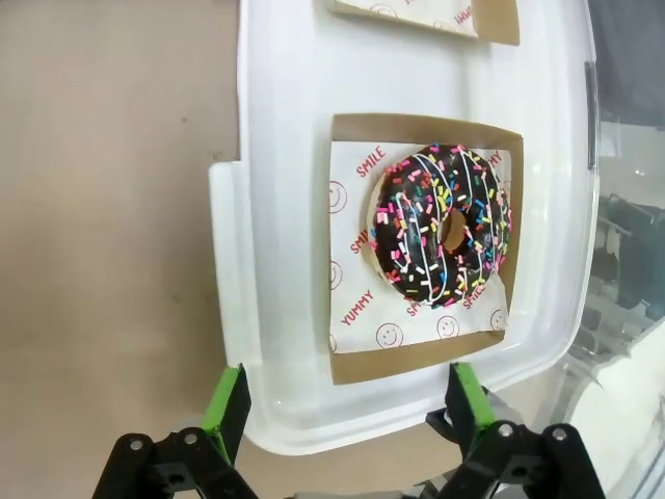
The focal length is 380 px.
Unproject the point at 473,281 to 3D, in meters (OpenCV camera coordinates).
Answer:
(0.080, 0.014, 0.204)

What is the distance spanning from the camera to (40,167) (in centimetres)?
15.2

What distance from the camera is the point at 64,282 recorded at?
0.170 m

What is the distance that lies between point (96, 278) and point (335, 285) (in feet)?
0.445

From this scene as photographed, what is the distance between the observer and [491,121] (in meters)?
0.232

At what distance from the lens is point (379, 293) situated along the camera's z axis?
0.748ft

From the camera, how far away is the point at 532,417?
13.81 inches

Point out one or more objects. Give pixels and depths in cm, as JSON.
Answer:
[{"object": "sprinkled chocolate donut", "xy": [441, 224], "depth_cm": 20.5}]

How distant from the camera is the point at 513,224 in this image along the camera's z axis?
223 mm

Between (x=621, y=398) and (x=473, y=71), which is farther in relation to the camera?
(x=621, y=398)

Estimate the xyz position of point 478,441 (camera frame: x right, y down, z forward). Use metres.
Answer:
(0.042, 0.053, 0.095)

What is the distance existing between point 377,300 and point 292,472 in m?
0.148

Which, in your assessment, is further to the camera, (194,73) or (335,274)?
(335,274)

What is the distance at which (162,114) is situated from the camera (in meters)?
0.171

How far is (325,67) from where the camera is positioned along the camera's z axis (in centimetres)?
18.7

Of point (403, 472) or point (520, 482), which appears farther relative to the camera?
point (403, 472)

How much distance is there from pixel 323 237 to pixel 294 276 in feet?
0.088

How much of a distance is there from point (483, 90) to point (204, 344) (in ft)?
0.793
